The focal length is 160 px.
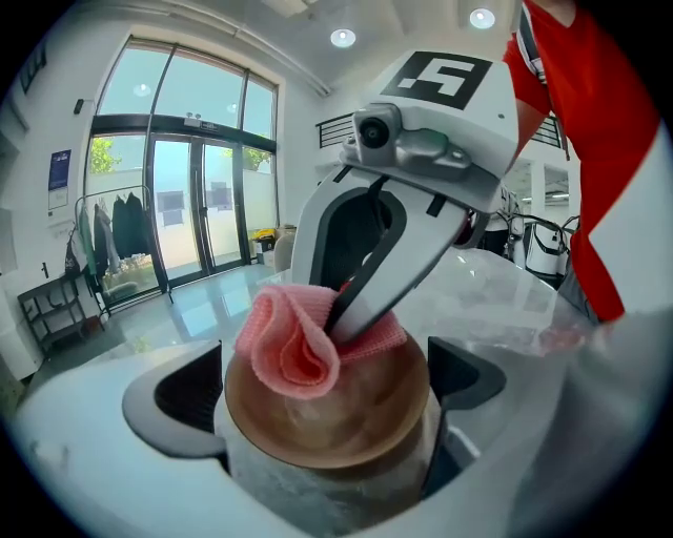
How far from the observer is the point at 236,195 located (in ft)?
8.725

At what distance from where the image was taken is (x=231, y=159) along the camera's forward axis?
2405mm

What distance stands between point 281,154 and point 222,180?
1.508 m

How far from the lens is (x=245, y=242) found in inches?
117.85

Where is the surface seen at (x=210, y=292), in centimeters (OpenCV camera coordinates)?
(-175.3, 40.4, 196.8)

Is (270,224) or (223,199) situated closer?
(223,199)

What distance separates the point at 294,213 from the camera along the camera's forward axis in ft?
12.562

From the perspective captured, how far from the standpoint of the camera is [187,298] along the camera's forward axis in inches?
68.79

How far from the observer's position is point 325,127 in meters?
3.726

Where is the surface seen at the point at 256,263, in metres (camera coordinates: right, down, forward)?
(-1.620, -0.040, 3.230)

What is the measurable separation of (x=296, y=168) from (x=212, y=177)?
2.014m

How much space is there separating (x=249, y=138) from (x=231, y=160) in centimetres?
67.2

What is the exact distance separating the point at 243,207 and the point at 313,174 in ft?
7.598

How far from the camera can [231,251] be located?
2827 mm

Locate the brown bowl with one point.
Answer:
(338,431)

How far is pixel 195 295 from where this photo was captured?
1852mm

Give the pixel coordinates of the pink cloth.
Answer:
(290, 342)
